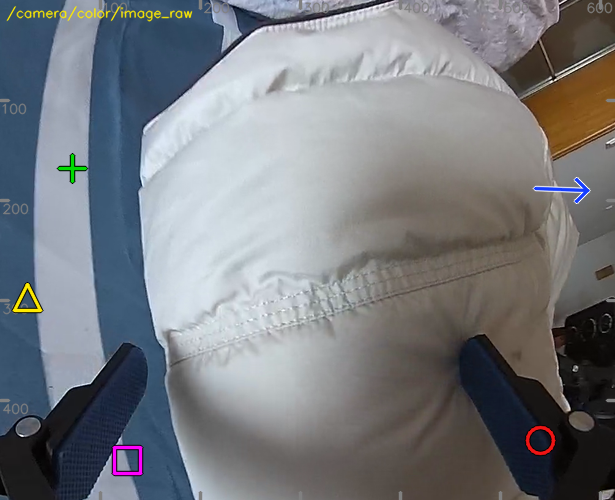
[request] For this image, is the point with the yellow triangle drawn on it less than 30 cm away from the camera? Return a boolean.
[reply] true
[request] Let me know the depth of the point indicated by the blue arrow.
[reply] 181.6 cm
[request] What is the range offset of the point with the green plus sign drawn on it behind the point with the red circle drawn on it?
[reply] 9.2 cm
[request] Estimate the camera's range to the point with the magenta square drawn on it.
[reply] 12.8 cm
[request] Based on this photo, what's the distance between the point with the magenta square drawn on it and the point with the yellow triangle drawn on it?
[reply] 8.0 cm
